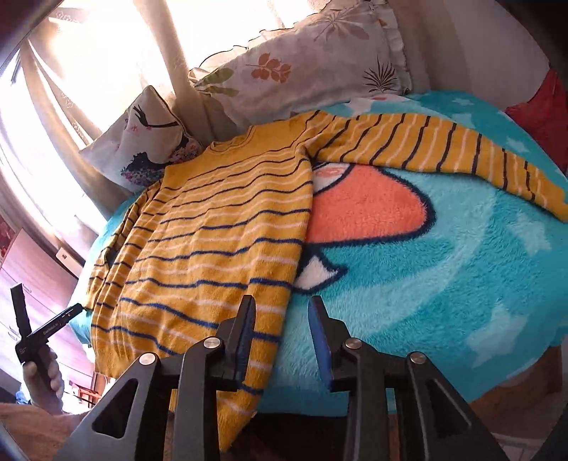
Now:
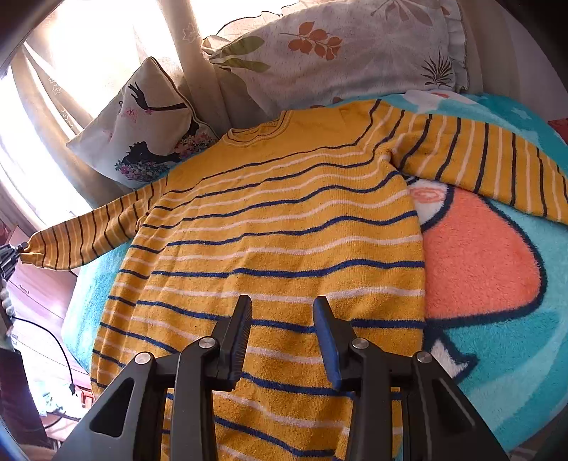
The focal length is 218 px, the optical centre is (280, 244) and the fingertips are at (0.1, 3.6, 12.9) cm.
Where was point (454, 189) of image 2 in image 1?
[354, 165]
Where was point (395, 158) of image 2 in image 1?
[309, 151]
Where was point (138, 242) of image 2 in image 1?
[139, 224]
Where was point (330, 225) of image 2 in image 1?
[257, 195]
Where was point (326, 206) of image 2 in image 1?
[257, 186]
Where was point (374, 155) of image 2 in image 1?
[296, 150]
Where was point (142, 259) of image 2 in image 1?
[141, 235]
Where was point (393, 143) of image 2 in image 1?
[310, 140]
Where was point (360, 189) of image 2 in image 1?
[283, 174]
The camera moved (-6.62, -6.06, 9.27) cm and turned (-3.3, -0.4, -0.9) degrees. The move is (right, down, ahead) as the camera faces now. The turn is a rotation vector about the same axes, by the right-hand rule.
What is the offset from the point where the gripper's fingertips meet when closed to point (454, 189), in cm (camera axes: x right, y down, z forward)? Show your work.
Match in image 1: (354, 165)
Lens distortion: too large to triangulate
Estimated depth ~ 15.1 cm
Right of the camera ~ 16.2 cm
Down from the camera ~ -5.1 cm
Offset = (right, down, depth) - fingertips = (16.2, -5.1, 15.1) - (0.1, 3.6, 12.9) = (16.1, -8.7, 2.2) cm
Is that point where the fingertips would close? no
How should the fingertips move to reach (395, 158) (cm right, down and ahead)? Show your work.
Match in image 1: (309, 151)
Lens distortion: too large to triangulate
Estimated depth ~ 17.7 cm
Right of the camera ~ 11.0 cm
Down from the camera ~ -8.3 cm
Offset = (right, down, depth) - fingertips = (11.0, -8.3, 17.7) - (0.1, 3.6, 12.9) = (10.9, -11.9, 4.8) cm
Is that point where the fingertips would close? no
